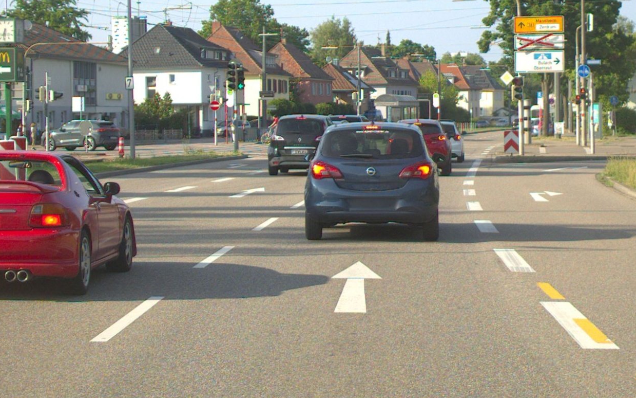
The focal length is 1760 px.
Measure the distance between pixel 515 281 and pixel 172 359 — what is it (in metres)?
6.23

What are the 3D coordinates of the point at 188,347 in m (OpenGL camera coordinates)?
(-0.86, -0.98, -11.74)

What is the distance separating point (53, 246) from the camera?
13.9 metres

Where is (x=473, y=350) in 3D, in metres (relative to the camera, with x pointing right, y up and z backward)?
(1.02, -0.99, -11.63)

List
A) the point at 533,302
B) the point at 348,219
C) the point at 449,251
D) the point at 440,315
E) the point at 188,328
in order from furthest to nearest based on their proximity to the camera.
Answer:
1. the point at 348,219
2. the point at 449,251
3. the point at 533,302
4. the point at 440,315
5. the point at 188,328

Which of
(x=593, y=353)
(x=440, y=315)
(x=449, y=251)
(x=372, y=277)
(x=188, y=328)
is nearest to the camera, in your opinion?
(x=593, y=353)

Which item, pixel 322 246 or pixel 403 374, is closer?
pixel 403 374

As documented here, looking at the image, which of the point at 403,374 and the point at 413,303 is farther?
the point at 413,303

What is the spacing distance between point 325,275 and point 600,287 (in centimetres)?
271

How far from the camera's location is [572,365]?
36.0 feet

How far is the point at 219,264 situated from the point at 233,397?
864 cm

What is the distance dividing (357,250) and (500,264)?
207 cm

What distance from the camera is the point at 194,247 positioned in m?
20.4

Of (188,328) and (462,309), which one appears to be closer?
(188,328)

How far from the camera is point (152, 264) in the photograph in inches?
716

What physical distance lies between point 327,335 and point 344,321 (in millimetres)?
946

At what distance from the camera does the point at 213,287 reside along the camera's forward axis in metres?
15.7

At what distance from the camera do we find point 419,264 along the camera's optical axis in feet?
60.2

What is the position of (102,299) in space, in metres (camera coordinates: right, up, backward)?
(-1.78, -0.82, -14.59)

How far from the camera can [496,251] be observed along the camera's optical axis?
20.1 meters

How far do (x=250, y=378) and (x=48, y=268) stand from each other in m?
4.10

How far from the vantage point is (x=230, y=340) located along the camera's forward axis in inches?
475

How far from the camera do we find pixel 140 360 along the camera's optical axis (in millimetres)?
10995
